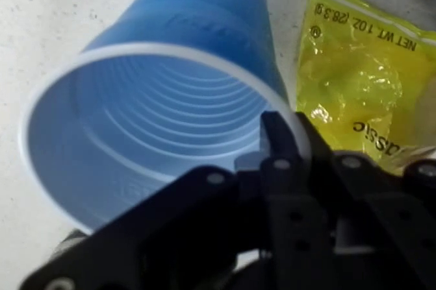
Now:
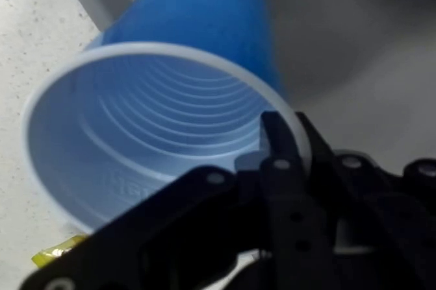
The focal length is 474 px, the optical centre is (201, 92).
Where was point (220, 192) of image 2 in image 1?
on the gripper
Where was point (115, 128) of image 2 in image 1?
moved
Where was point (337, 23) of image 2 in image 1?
out of view
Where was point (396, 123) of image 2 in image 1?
out of view
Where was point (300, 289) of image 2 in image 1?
on the gripper
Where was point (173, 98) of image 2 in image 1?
moved
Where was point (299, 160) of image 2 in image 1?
on the gripper
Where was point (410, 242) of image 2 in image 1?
on the gripper
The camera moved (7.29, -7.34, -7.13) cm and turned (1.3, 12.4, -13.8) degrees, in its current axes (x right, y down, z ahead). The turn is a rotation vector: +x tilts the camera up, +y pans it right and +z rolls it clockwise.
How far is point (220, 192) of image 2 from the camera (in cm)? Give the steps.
In image 1: it moves with the camera, so can't triangulate
Depth by eye ≈ 11.3 cm
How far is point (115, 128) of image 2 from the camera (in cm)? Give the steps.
In image 1: it moved, so can't triangulate
Depth by eye ≈ 20.1 cm
